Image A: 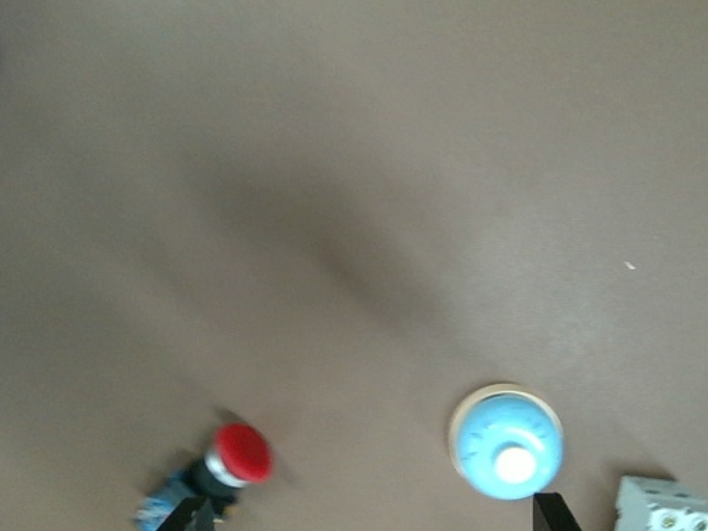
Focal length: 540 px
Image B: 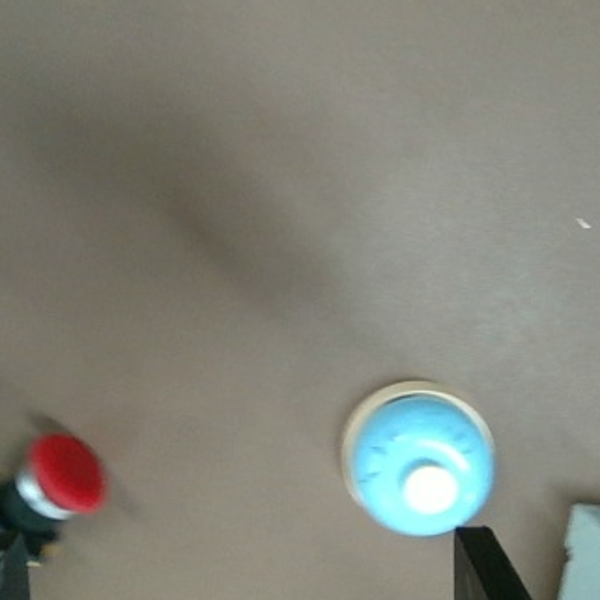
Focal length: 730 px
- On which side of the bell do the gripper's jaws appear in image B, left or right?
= left
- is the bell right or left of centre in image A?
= right
